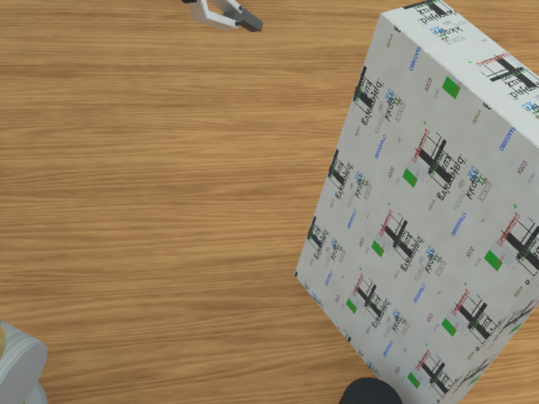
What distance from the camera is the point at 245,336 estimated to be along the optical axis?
2.116 feet

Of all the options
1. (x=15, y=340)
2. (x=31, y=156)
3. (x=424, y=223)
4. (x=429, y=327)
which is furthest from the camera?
(x=31, y=156)

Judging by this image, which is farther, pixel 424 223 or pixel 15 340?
pixel 424 223

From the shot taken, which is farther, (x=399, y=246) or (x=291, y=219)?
(x=291, y=219)

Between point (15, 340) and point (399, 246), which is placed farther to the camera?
point (399, 246)

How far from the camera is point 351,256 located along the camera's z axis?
0.607 meters

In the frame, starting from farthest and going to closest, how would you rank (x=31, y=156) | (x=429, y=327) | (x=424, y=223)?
(x=31, y=156) > (x=429, y=327) > (x=424, y=223)

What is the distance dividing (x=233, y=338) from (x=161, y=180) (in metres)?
0.200

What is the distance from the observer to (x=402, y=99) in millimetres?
490

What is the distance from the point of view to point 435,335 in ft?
1.803

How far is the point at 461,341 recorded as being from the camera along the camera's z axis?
527 mm

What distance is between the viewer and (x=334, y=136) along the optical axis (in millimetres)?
846

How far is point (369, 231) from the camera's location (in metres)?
0.574

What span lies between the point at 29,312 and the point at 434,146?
0.375m

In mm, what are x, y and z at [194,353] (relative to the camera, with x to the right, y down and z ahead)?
(-66, 132, 625)

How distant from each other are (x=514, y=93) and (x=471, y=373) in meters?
0.238

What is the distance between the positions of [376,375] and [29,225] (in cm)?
35.5

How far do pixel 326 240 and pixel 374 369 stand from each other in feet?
0.405

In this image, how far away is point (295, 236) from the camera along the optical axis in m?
0.733

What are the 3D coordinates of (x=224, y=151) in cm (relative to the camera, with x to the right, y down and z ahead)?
(-5.0, -5.6, 79.7)

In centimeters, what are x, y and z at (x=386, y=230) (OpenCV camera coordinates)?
(9.0, 2.2, 55.5)

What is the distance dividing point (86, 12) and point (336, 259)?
513 mm

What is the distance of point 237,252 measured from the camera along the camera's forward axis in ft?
2.319
